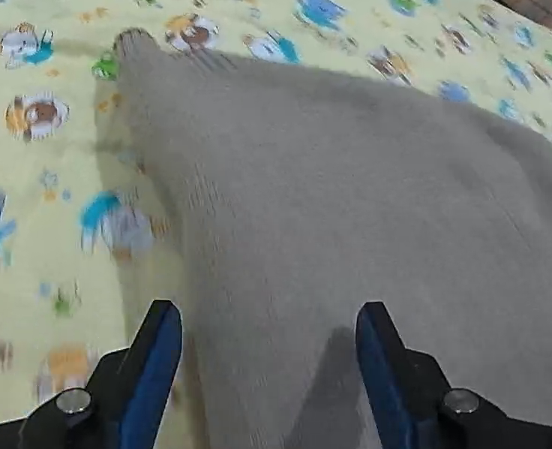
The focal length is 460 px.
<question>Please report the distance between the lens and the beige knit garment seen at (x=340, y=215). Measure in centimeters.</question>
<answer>about 17.0 centimetres</answer>
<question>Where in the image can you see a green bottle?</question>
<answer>not in view</answer>
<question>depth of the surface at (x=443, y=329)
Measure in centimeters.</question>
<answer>about 15.9 centimetres</answer>
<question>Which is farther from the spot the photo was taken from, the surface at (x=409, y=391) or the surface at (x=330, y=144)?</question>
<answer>the surface at (x=330, y=144)</answer>
